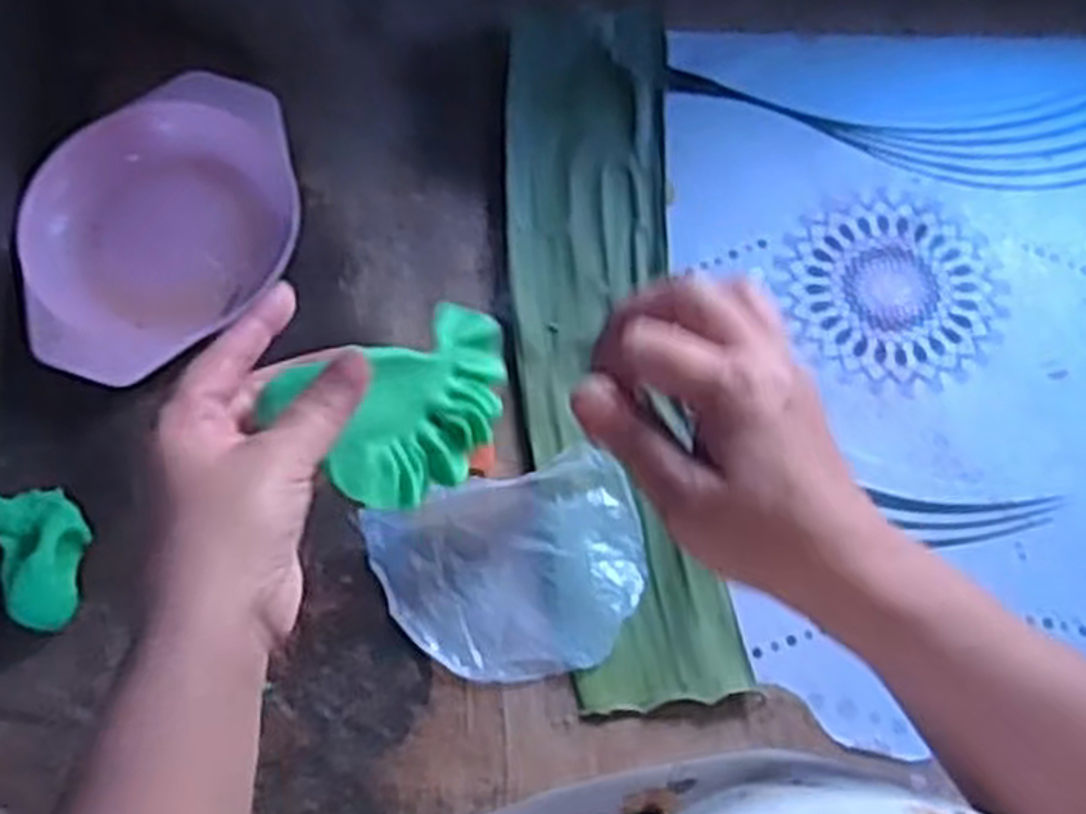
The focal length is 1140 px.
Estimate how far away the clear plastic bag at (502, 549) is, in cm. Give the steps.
Opposite edges: (388, 612), (642, 534)
Physical size: about 13.7 cm
Size in pixels = sqrt((642 - 388)^2 + (612 - 534)^2) = 266 px
Distance from the camera = focal length * physical size / size in pixels = 1140 * 13.7 / 266 = 58.7 cm
